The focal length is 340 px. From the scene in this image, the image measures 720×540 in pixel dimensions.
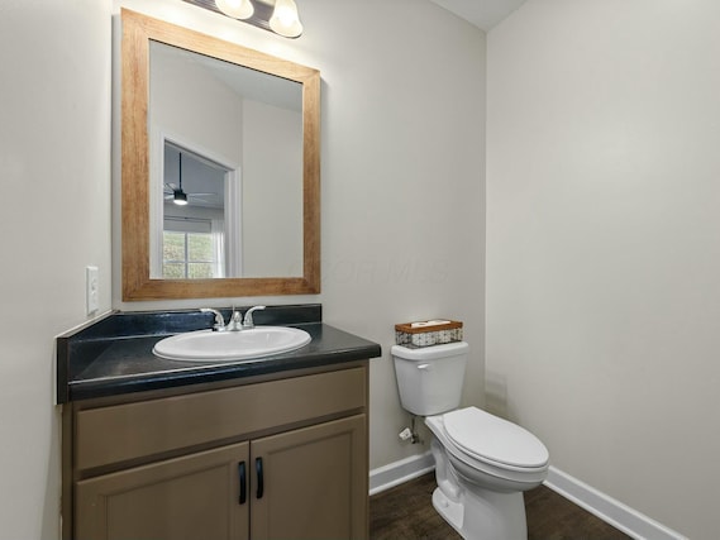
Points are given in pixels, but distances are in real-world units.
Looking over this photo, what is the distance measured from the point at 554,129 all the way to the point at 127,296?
7.03ft

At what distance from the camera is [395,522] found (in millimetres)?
1552

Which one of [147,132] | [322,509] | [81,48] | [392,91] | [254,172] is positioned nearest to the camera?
[81,48]

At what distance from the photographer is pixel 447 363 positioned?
1.75 meters

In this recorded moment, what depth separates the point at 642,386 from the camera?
57.3 inches

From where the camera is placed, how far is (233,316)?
4.40ft

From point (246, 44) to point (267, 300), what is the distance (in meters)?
1.09

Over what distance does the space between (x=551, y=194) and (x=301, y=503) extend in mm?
1827

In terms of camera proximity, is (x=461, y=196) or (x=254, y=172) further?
(x=461, y=196)

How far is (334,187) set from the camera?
5.44 ft

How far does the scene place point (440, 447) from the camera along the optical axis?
1.76 metres

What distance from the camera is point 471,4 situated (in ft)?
6.44

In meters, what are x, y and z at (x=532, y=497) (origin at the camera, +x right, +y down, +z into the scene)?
(0.87, 1.15, 1.70)

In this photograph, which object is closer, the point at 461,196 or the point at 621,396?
the point at 621,396

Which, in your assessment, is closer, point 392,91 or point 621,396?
point 621,396

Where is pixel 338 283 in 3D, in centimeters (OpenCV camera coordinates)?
(-11, 7, 168)

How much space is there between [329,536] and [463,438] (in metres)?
0.64

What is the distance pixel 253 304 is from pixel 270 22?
120cm

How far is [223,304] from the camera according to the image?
1.42 metres

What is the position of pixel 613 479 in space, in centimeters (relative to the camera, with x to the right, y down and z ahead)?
(117, 97, 154)

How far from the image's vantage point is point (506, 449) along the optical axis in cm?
132

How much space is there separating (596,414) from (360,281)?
1315 mm

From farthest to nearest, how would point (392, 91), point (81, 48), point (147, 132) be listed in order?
point (392, 91)
point (147, 132)
point (81, 48)
